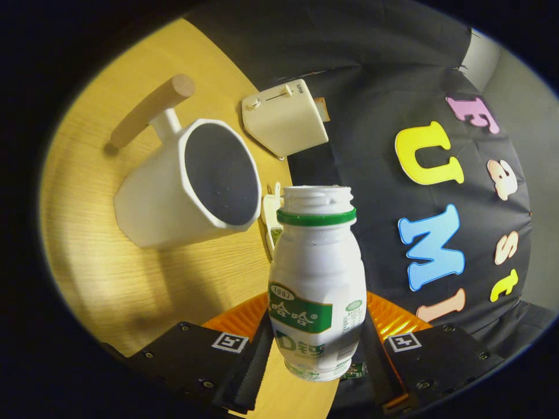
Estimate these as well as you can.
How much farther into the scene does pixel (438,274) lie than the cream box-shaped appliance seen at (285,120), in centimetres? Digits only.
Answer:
16.8
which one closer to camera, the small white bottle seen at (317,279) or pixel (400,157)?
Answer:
small white bottle seen at (317,279)
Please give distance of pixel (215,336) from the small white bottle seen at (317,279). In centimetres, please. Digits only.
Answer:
6.4
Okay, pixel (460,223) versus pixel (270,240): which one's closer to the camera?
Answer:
pixel (270,240)
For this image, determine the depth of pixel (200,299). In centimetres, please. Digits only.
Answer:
19.3
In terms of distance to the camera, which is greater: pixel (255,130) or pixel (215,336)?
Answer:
pixel (255,130)
